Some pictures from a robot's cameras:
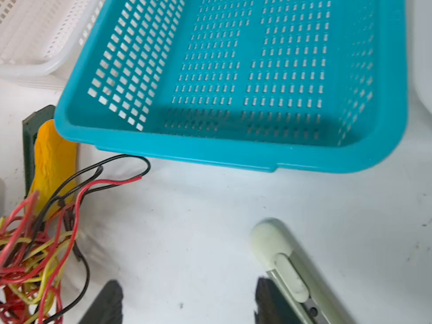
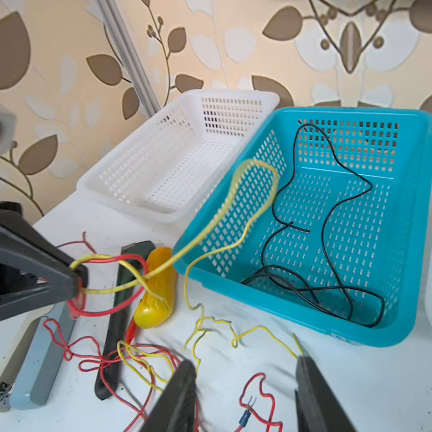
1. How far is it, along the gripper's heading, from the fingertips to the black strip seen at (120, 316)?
About 24.9 cm along the axis.
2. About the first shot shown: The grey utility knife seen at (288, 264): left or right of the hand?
Right, no doubt.
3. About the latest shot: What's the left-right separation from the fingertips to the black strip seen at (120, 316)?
Looks like 17.6 cm to the left.
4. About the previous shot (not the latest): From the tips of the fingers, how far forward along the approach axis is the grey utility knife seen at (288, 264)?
9.3 cm ahead.
